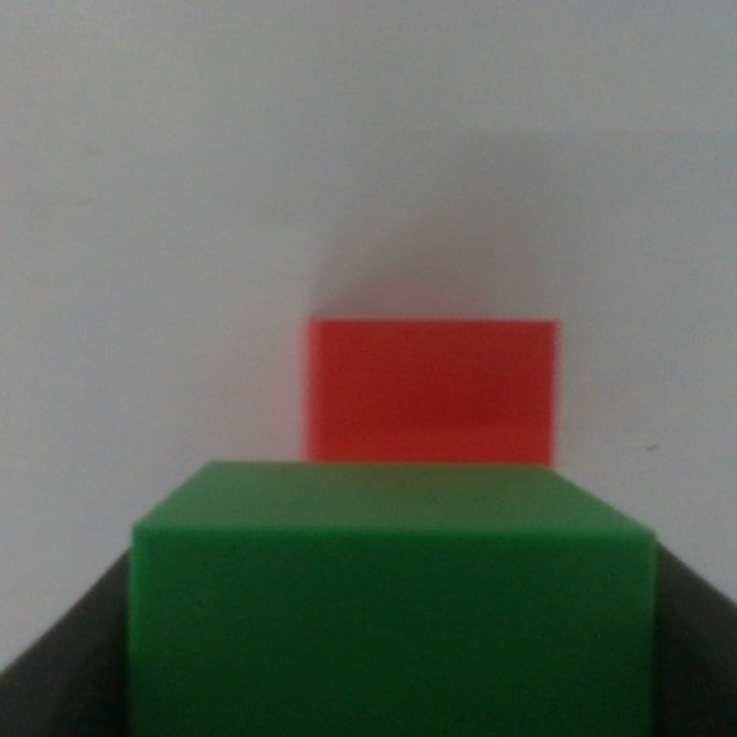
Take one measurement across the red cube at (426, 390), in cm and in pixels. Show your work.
Actual span ~ 5.6 cm
Opposite edges: (308, 388), (556, 393)
Span in pixels = sqrt((556 - 308)**2 + (393 - 388)**2) = 248 px
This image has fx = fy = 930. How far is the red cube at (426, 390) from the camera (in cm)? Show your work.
Distance = focal length * actual span / span in pixels = 930 * 5.6 / 248 = 21.0 cm
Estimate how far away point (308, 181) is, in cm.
22.7
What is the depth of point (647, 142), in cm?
23.8
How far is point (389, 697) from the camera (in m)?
0.098
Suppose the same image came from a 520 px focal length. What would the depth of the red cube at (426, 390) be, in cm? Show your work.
Distance = focal length * actual span / span in pixels = 520 * 5.6 / 248 = 11.7 cm
